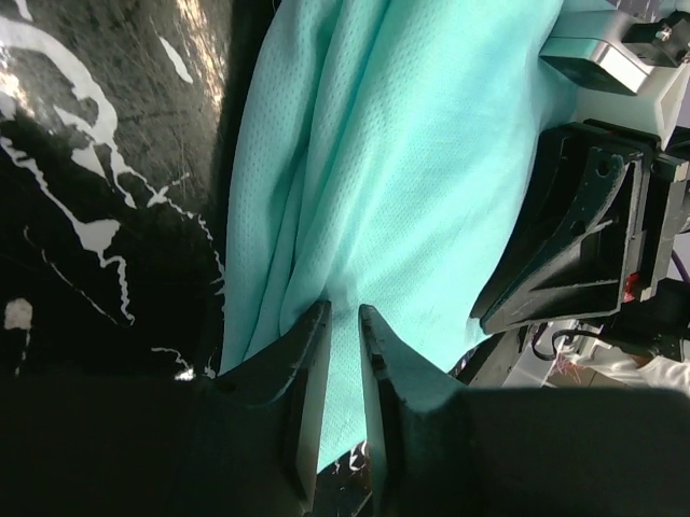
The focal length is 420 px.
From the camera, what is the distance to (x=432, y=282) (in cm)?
19.7

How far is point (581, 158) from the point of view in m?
0.235

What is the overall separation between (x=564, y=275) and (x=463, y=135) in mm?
122

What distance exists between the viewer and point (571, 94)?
233 mm

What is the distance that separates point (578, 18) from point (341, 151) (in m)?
0.149

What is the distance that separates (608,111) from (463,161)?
0.112 m

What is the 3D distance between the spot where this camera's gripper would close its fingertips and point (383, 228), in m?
0.036

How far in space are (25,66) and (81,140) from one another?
14 millimetres

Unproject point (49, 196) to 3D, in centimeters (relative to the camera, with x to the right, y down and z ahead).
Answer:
(-5.6, -1.2, 7.8)

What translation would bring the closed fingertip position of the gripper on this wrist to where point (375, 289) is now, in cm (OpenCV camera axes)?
(1.3, -0.9, 1.7)

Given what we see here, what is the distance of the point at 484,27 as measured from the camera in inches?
5.89

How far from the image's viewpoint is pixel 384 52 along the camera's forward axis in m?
0.118

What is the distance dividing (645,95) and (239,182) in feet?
0.677

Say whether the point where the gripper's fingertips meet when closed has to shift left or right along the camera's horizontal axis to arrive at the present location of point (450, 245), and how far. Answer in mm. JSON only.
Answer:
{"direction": "right", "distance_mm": 50}

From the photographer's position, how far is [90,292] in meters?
0.090

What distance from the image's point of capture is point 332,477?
0.756 ft

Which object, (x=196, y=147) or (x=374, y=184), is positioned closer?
(x=196, y=147)

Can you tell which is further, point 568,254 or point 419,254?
point 568,254

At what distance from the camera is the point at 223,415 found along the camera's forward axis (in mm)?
41

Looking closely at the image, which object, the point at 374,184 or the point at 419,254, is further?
the point at 419,254

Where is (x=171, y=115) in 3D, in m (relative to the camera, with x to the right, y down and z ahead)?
(-0.038, -0.032, 0.090)

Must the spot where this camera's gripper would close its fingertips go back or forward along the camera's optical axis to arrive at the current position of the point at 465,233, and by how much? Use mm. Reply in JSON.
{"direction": "forward", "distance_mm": 53}

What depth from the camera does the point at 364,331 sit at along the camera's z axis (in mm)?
121

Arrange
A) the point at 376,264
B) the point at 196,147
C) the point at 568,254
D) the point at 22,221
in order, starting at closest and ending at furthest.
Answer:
the point at 22,221
the point at 196,147
the point at 376,264
the point at 568,254

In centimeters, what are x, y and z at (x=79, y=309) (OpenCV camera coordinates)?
(-5.8, 1.0, 9.0)

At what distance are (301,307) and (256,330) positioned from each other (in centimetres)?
1.6

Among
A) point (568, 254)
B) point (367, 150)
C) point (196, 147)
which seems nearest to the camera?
point (196, 147)
